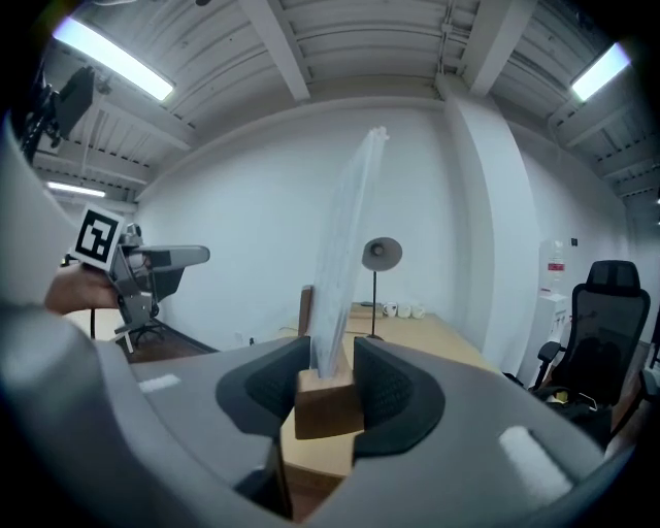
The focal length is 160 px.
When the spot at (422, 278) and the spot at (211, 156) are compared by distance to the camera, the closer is the spot at (422, 278).
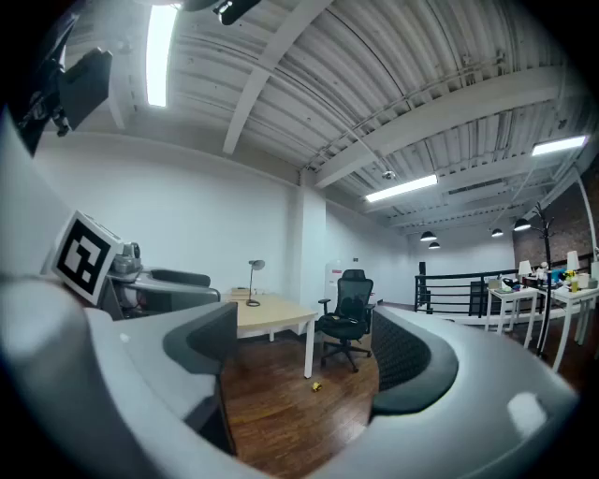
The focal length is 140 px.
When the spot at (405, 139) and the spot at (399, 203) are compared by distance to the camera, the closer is the spot at (405, 139).
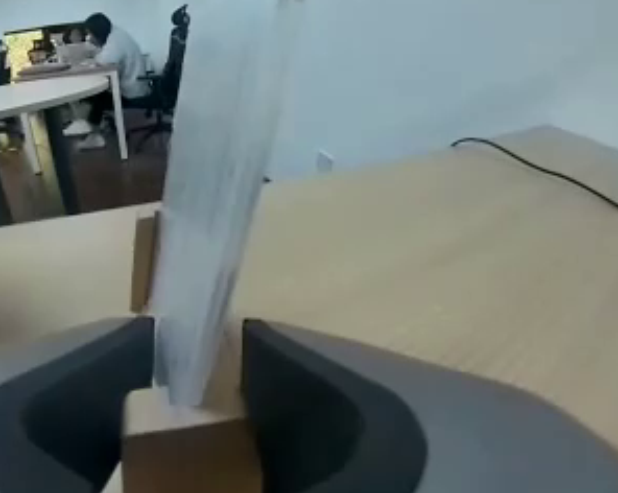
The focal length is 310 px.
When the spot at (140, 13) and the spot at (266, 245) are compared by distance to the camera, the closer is the spot at (266, 245).
